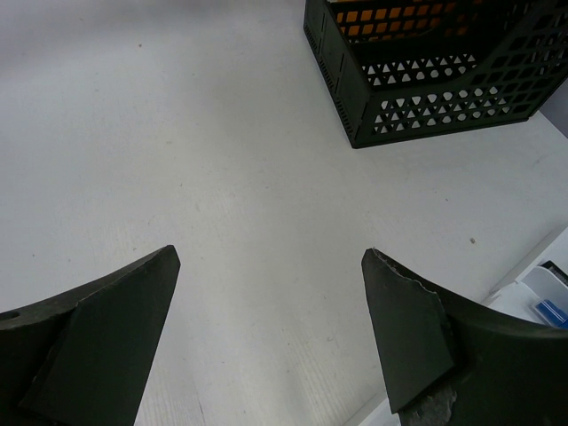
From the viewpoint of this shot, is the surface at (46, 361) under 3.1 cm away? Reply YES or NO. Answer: NO.
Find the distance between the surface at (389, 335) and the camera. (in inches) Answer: The camera is 4.5 in from the surface at (389, 335).
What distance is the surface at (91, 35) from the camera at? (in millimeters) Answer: Depth: 521 mm.
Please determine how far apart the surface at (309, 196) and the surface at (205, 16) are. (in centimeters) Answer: Looks like 37.1 cm.
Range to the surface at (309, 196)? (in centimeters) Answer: It's about 40.1 cm away.
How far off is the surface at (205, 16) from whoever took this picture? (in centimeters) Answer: Estimated at 55.5 cm.
